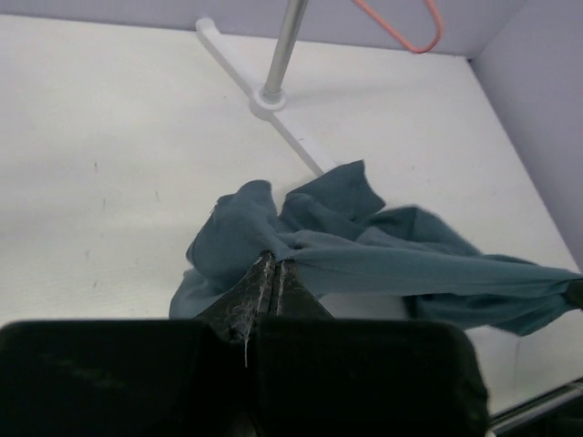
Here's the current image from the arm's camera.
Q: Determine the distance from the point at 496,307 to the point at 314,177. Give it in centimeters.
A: About 33.5 cm apart.
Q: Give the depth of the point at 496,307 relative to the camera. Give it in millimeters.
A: Roughly 295 mm from the viewpoint.
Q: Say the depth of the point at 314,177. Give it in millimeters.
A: 568 mm or so.
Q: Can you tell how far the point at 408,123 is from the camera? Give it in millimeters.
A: Maybe 691 mm.
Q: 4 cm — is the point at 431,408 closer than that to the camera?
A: Yes
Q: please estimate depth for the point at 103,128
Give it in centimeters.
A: About 49.1 cm from the camera.
